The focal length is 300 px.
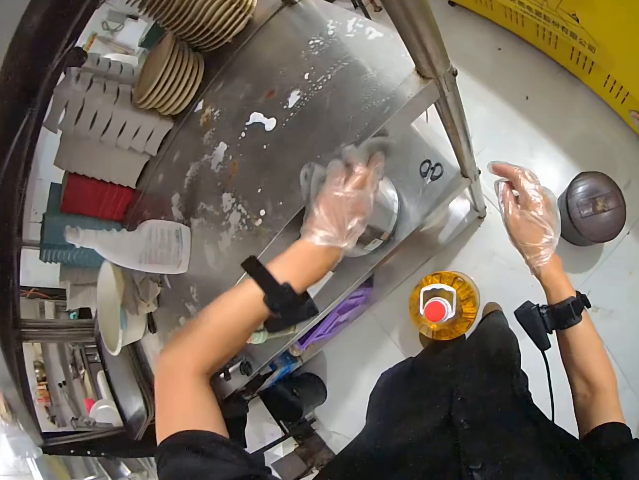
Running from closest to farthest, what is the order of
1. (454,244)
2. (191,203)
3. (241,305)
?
(241,305) < (191,203) < (454,244)

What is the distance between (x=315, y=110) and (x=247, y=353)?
878mm

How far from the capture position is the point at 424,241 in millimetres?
1142

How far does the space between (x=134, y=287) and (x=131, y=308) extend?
5.1cm

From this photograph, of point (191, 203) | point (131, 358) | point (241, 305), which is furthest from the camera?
point (131, 358)

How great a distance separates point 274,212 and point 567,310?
1.413ft

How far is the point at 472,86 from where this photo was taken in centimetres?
116.6

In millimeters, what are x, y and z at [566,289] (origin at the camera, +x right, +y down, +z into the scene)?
(292, 60, 264)

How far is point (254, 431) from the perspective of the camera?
4.356 feet

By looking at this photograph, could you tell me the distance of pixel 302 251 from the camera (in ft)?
1.133

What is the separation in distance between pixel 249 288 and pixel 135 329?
0.517 metres

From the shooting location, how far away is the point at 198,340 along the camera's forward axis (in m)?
0.280

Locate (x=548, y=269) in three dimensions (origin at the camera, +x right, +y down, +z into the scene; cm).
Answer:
(27.1, 3.5, 27.9)

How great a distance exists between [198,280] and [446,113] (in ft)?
1.766

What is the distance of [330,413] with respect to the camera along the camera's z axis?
1.402m

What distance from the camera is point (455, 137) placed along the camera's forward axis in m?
0.502

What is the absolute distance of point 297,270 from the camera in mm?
333

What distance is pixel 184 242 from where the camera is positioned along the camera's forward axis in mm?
552

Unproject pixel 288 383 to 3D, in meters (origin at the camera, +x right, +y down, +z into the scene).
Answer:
(-0.181, 0.729, 1.413)

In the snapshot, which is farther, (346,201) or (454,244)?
(454,244)

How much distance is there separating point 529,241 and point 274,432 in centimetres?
153.7

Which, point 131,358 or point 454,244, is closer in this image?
point 131,358
